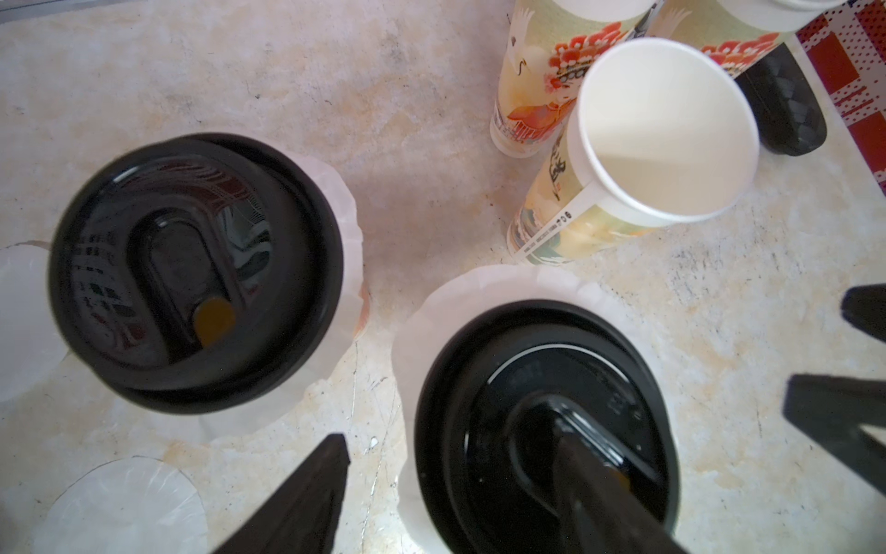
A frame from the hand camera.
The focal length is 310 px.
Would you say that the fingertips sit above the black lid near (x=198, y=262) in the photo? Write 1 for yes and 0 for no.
0
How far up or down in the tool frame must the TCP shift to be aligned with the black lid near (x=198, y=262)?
up 1.9 inches
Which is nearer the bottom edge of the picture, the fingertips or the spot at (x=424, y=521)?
the spot at (x=424, y=521)
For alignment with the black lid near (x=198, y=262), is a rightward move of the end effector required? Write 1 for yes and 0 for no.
0
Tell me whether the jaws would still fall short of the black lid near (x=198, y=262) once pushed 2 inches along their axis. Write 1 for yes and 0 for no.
0
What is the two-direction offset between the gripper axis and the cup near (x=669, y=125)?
right 5.0 inches / up 3.1 inches
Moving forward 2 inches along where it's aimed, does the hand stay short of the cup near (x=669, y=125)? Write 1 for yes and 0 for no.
1
